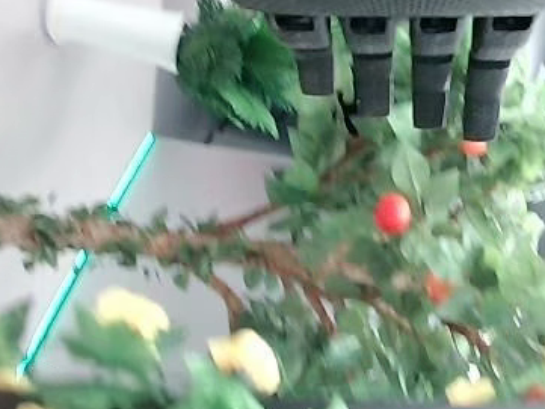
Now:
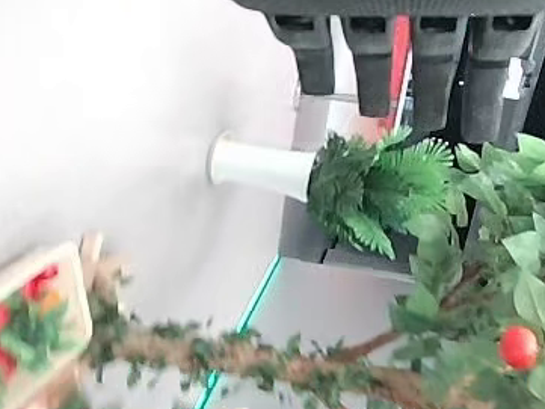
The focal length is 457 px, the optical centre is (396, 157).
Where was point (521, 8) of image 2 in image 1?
on the gripper
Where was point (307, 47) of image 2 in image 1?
on the gripper
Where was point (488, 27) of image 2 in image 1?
on the gripper
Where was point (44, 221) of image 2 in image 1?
out of view
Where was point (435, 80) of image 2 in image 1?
on the gripper
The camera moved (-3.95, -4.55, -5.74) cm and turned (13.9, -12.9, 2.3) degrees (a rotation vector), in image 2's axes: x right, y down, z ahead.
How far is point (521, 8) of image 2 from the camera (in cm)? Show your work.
In image 1: it moves with the camera, so can't triangulate
Depth by eye ≈ 9.5 cm
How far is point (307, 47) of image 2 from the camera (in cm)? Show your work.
In image 1: it moves with the camera, so can't triangulate
Depth by eye ≈ 15.6 cm
